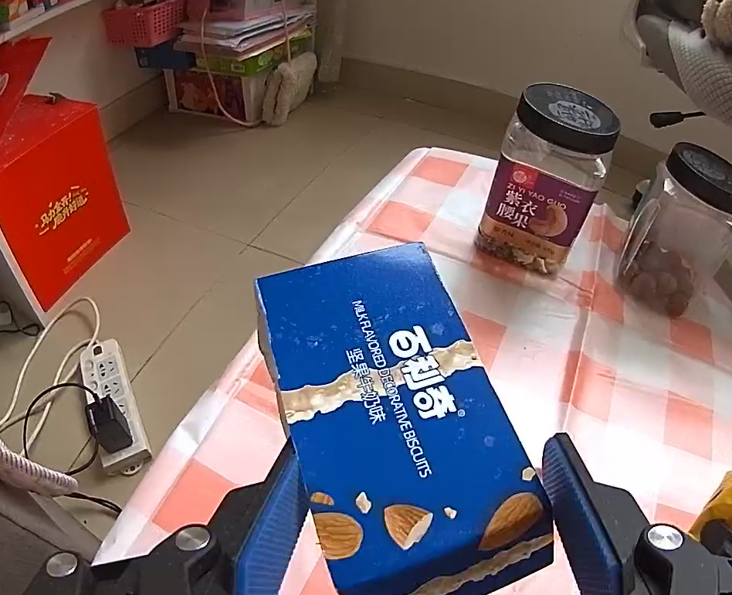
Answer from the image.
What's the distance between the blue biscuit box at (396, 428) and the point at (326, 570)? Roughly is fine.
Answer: 9 inches
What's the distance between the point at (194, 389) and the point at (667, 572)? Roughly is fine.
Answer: 27 inches
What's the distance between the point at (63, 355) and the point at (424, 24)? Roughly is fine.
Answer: 46 inches
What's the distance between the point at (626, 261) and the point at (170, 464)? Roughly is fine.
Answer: 19 inches
